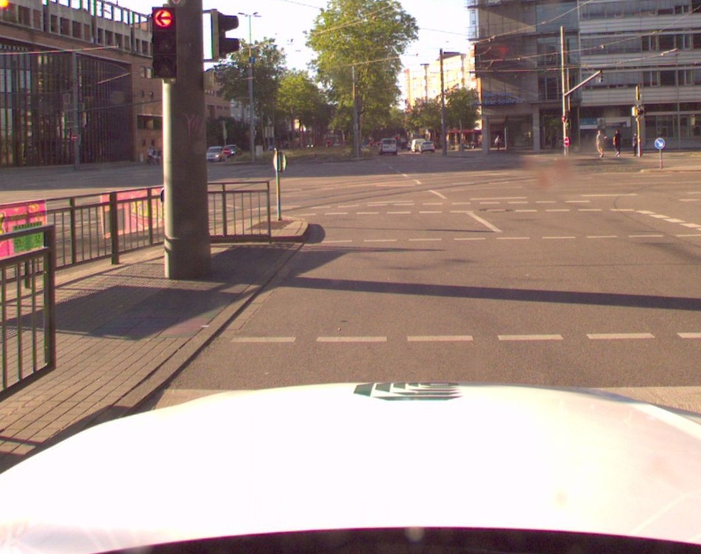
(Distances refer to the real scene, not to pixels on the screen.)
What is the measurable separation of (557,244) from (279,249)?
13.4 feet

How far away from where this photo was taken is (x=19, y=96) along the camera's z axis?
2509 inches

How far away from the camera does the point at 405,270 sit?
7900 millimetres

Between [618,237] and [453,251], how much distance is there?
2.89m

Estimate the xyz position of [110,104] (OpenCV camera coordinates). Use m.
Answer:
(-27.88, -19.76, 74.77)

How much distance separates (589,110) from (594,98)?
2.60m

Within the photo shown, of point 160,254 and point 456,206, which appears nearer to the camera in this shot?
point 160,254

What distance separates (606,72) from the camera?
55383 mm

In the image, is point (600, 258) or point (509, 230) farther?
point (509, 230)

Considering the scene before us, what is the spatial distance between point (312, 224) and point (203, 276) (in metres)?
4.96

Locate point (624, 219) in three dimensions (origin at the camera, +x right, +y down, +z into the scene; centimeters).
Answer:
(518, -102, 1175)

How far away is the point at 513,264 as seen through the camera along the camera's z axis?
313 inches

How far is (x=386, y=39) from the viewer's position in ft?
209

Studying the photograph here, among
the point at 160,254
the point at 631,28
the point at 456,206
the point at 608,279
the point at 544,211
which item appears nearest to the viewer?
the point at 608,279

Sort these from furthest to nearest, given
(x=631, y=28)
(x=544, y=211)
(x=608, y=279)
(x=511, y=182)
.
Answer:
(x=631, y=28) → (x=511, y=182) → (x=544, y=211) → (x=608, y=279)

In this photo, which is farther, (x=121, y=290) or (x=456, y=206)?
(x=456, y=206)

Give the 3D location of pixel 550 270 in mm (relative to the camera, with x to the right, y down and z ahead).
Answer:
(2380, -66, 7541)

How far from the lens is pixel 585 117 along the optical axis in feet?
193

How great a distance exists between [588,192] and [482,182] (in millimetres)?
5779

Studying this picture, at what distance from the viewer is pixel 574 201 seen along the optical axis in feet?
49.6

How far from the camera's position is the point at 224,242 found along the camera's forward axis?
10406mm

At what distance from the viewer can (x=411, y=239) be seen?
33.4 feet

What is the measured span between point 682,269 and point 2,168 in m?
68.6
